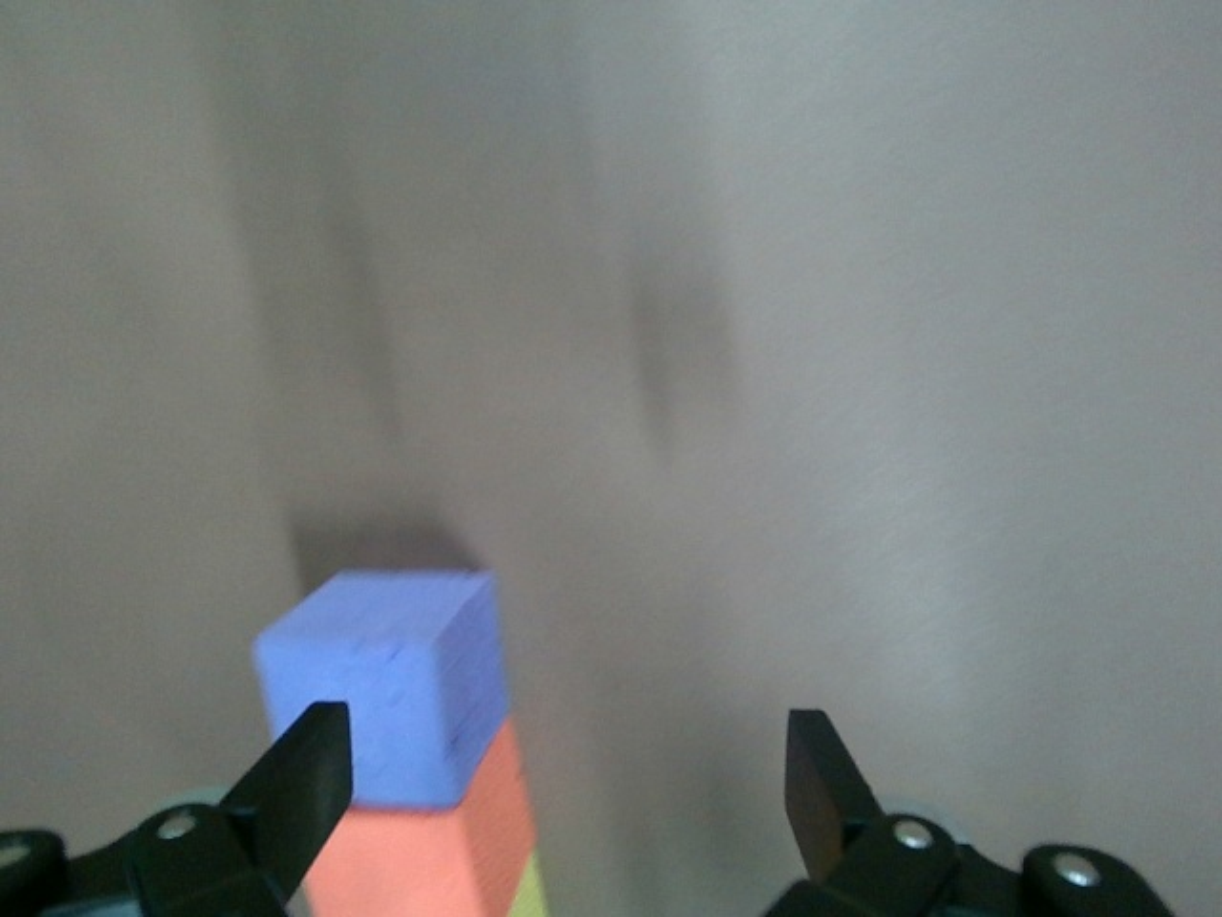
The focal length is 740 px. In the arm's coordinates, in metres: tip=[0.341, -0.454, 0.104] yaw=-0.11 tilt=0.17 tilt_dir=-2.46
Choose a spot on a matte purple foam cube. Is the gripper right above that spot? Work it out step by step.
Matte purple foam cube: at (401, 644)
Spot straight below the gripper: (624, 573)
Gap right in the image ~ -0.063 m
Gap up in the image ~ -0.004 m
Image right, in the arm's axes = (cos(yaw), sin(yaw)) = (cos(-0.11), sin(-0.11)) = (0.994, -0.110)
Image up, in the arm's axes = (-sin(yaw), cos(yaw)) = (0.110, 0.994)
Move = gap right * image right + gap up * image up = -0.063 * (0.994, -0.110) + (-0.004) * (0.110, 0.994) = (-0.063, 0.003) m
Target = tip + move = (0.341, -0.454) + (-0.063, 0.003) = (0.278, -0.451) m
Length of the move = sqrt((-0.063)**2 + 0.003**2) = 0.063 m
Lined up (within 0.02 m)? 0.063 >= 0.02, so no
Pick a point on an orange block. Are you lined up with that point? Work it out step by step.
Orange block: at (392, 860)
Spot straight below the gripper: (624, 573)
Gap right in the image ~ -0.073 m
Gap up in the image ~ -0.082 m
Image right, in the arm's axes = (cos(yaw), sin(yaw)) = (cos(-0.11), sin(-0.11)) = (0.994, -0.110)
Image up, in the arm's axes = (-sin(yaw), cos(yaw)) = (0.110, 0.994)
Move = gap right * image right + gap up * image up = -0.073 * (0.994, -0.110) + (-0.082) * (0.110, 0.994) = (-0.082, -0.073) m
Target = tip + move = (0.341, -0.454) + (-0.082, -0.073) = (0.259, -0.527) m
Length of the move = sqrt((-0.082)**2 + (-0.073)**2) = 0.110 m
Lined up (within 0.02 m)? 0.110 >= 0.02, so no
